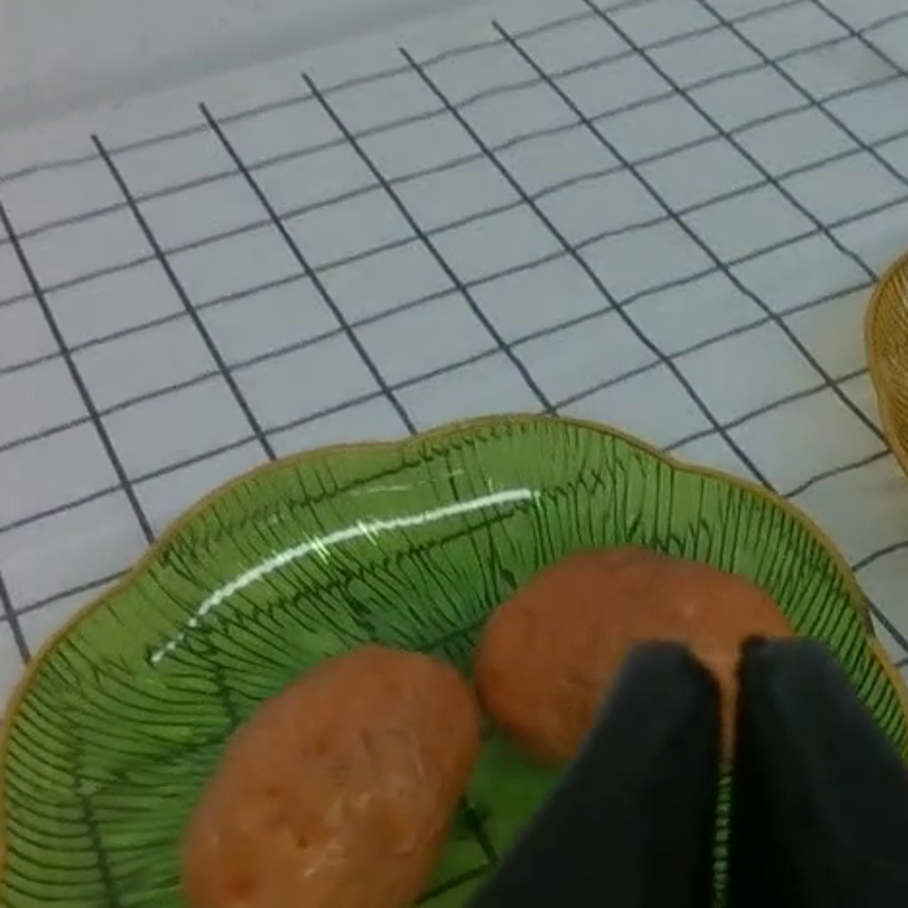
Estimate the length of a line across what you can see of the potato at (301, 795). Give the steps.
Physical size ≈ 6.0 cm
Endpoints: (223, 756), (434, 864)
Size in pixels = √((434 − 223)² + (864 − 756)²) = 237 px
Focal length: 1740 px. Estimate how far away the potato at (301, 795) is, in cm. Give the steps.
Distance = focal length × physical size ÷ size in pixels = 1740 × 6.0 ÷ 237 = 44.1 cm
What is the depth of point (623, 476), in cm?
55.9
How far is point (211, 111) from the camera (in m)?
0.770
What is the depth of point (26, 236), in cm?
69.9
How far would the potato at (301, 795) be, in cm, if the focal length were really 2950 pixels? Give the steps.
Distance = focal length × physical size ÷ size in pixels = 2950 × 6.0 ÷ 237 = 74.7 cm
